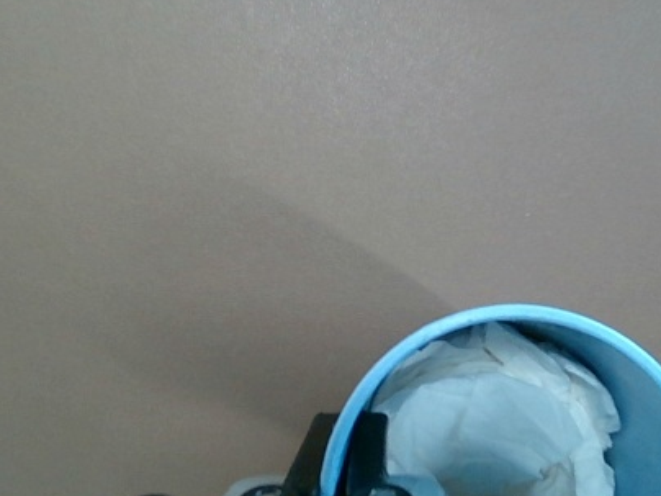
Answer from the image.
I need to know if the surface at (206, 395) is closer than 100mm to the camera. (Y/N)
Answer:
N
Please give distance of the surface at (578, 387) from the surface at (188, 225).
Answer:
147mm
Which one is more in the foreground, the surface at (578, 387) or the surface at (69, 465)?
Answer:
The surface at (578, 387)
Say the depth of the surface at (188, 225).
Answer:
239mm
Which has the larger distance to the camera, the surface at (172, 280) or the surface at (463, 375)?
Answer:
The surface at (172, 280)
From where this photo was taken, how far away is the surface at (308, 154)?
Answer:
234mm
